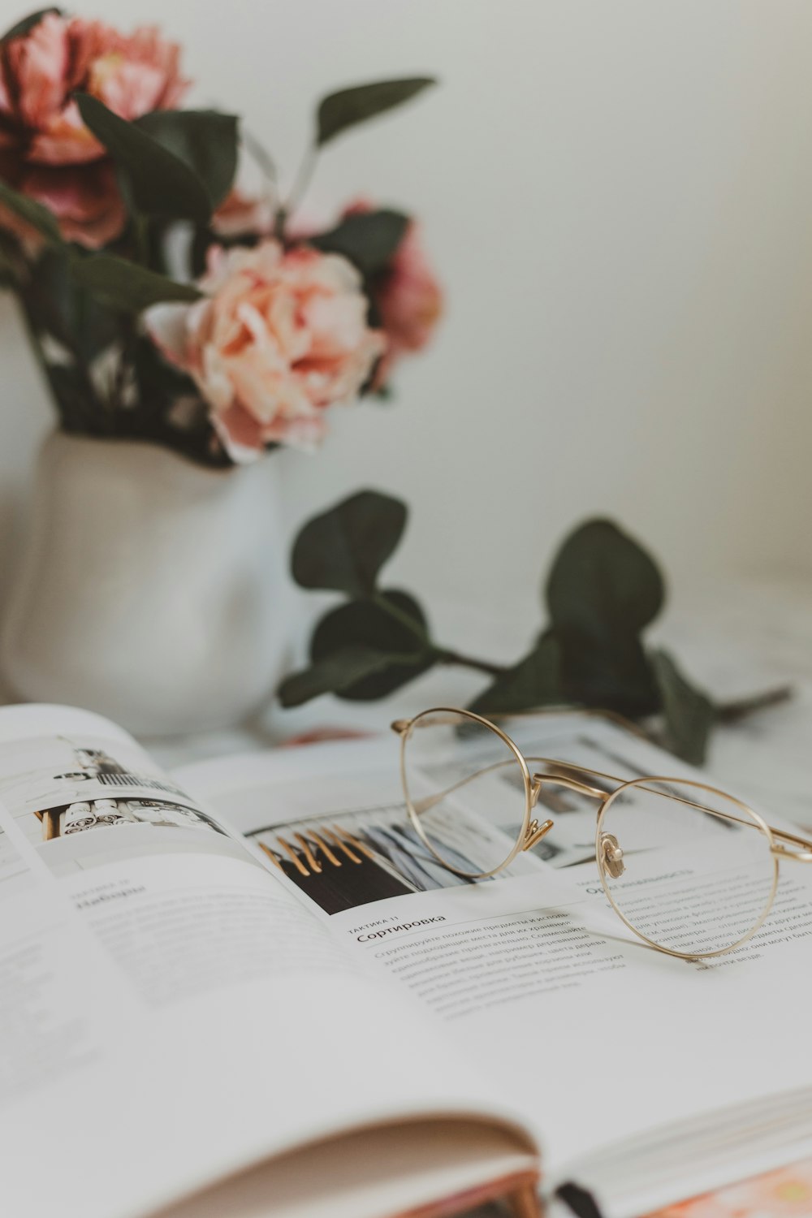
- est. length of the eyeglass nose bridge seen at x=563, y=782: 2.0cm
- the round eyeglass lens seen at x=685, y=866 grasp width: 5.0cm
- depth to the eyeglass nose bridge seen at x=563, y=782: 42.4cm
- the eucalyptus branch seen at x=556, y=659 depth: 50.3cm
